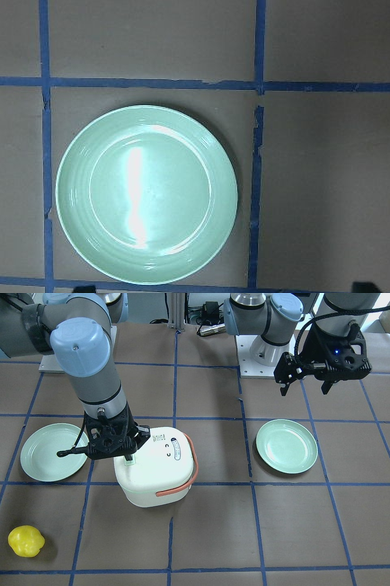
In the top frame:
[request] the green plate at (147, 193) how wide
1) 20.9 centimetres
2) 56.3 centimetres
3) 92.4 centimetres
4) 34.3 centimetres
[reply] 1
[request] What depth does the camera see the green plate at (147, 193) at?
1) 48.6 centimetres
2) 501.3 centimetres
3) 105.8 centimetres
4) 230.3 centimetres
[reply] 1
